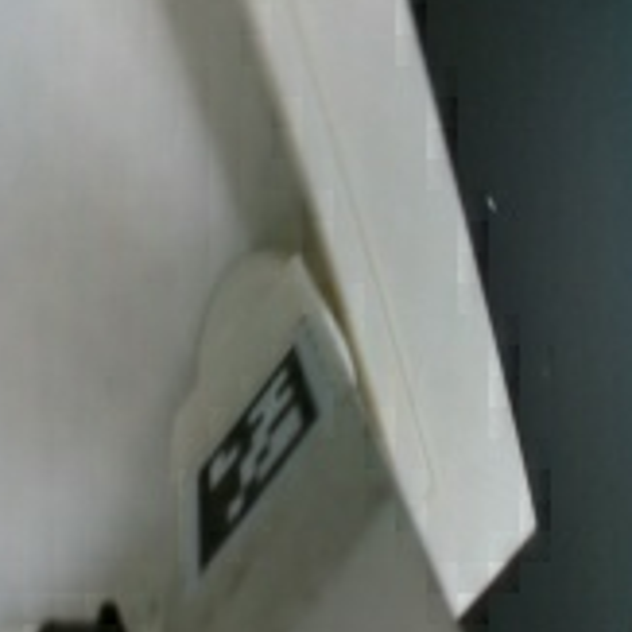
Q1. How far into the scene is the point at (x=265, y=432), counting from the camera? I need it in cm.
A1. 9.0

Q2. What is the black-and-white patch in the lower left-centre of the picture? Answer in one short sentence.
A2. It is a printed black-and-white marker, like a fiducial tag, on a pale part.

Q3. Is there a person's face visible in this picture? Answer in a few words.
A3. No, no face is visible.

Q4. Of the two, the point at (x=618, y=614) and the point at (x=502, y=443), which one is farther back?
A4. point at (x=618, y=614)

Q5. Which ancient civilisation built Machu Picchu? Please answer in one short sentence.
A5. Machu Picchu was built by the Inca.

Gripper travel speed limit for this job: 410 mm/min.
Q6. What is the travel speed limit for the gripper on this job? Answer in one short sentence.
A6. The gripper's travel speed limit is 410 mm/min.

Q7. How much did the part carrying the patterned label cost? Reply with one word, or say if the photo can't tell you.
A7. Unknown

